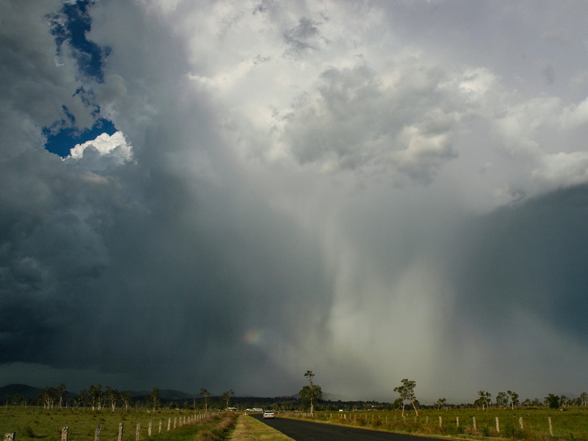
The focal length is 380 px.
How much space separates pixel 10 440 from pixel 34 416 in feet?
300

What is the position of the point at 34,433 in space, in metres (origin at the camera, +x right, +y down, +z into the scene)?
(-28.03, 23.48, 41.75)

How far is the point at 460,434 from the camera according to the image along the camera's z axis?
1203 inches

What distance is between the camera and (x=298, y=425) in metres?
50.5

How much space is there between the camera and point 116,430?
4722cm

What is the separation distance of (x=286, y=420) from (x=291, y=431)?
1626 inches

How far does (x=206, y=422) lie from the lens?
137ft

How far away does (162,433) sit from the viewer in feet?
86.1

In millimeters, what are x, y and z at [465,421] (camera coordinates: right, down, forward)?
(24549, 29239, 52860)

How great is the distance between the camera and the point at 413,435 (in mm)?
31628

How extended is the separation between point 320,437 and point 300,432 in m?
7.27

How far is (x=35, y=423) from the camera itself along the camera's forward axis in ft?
194

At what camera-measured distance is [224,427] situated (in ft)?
132

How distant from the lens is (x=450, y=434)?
102ft

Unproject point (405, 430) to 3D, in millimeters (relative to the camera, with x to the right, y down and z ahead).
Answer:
(10760, 20549, 35719)
